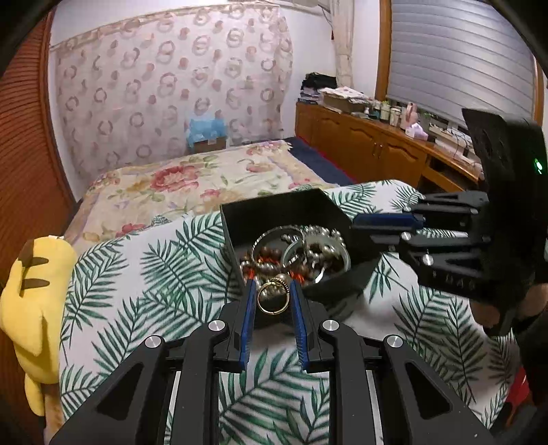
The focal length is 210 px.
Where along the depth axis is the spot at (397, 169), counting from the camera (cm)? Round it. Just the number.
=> 123
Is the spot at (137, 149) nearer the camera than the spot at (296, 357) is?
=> No.
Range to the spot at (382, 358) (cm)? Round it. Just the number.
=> 6
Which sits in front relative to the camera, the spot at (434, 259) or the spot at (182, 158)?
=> spot at (434, 259)
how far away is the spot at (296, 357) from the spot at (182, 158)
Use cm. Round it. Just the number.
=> 131
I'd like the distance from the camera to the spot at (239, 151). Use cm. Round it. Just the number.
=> 126
